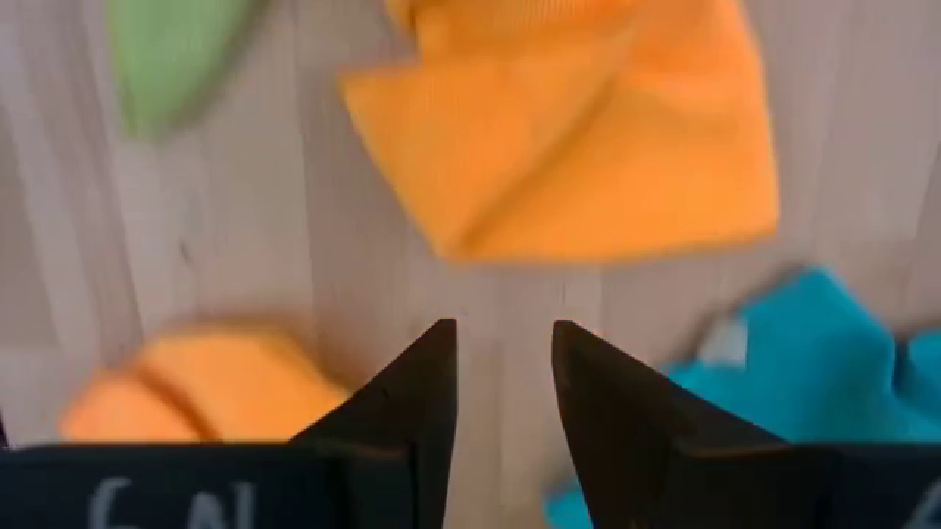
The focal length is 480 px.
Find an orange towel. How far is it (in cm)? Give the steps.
Location: (566, 138)
Edge pixels: (359, 130), (768, 130)
Size in pixels = 768 - 359 = 409 px
Real size ≈ 16.4 cm
Depth = focal length · real size / size in pixels = 480 · 16.4 / 409 = 19.2 cm
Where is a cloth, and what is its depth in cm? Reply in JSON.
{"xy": [825, 387], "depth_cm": 22.0}
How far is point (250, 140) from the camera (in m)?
0.218
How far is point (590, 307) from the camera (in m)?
0.229
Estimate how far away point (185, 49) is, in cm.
19.6
